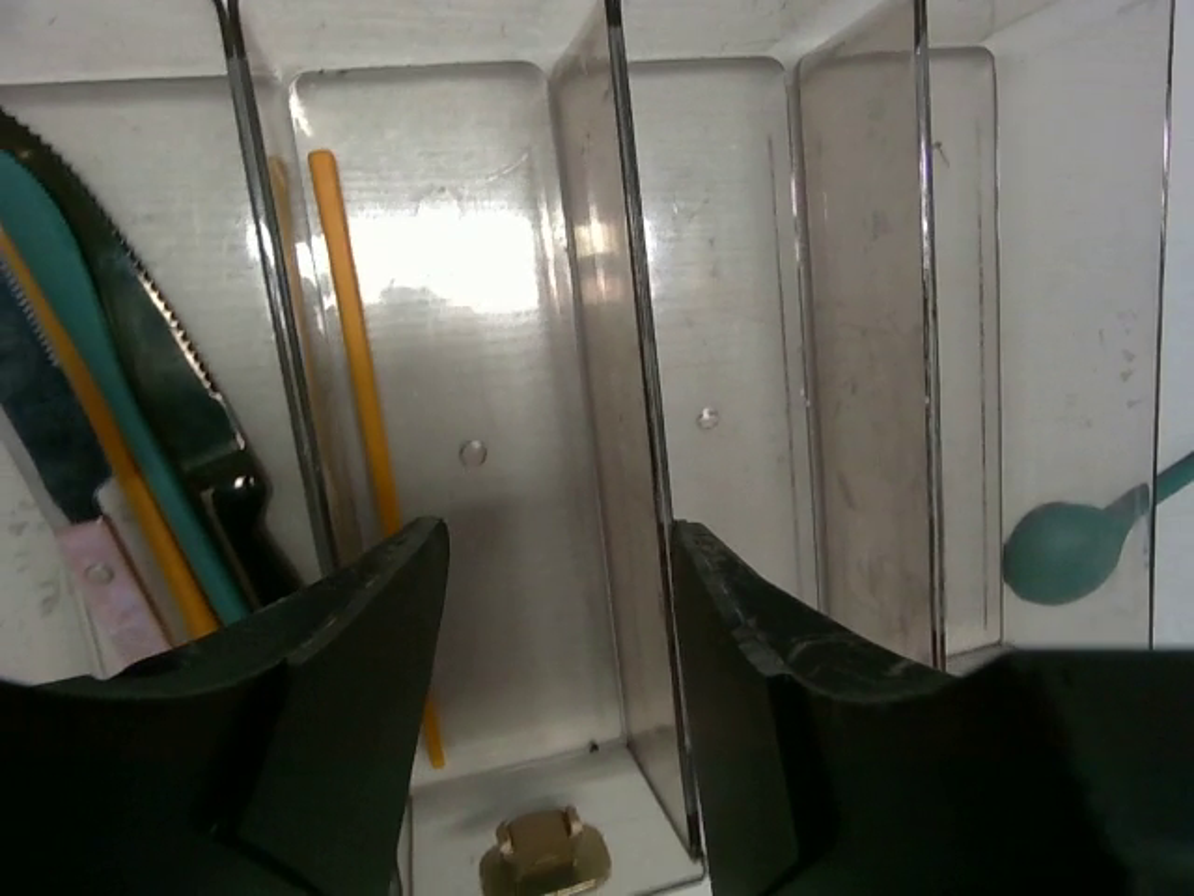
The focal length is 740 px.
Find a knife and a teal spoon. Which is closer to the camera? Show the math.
Knife: pixel (189, 415), depth ≈ 19.8 cm
Teal spoon: pixel (1064, 549), depth ≈ 27.8 cm
Comparison: 19.8 < 27.8
Closer: knife
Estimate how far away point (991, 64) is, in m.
0.25
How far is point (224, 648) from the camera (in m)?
0.08
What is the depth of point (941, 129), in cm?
24.7
